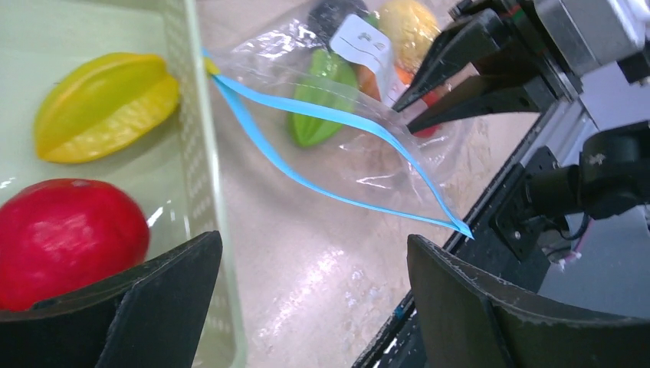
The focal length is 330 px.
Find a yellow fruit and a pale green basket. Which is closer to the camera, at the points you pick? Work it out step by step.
Yellow fruit: pixel (113, 99), depth ~ 20.3 cm
Pale green basket: pixel (57, 32), depth ~ 24.0 cm
Compare the depths: 20.3 < 24.0
Answer: yellow fruit
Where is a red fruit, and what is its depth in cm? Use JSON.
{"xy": [73, 224], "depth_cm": 15.6}
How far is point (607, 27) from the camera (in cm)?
13.4
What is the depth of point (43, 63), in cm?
23.2
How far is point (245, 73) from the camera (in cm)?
30.3
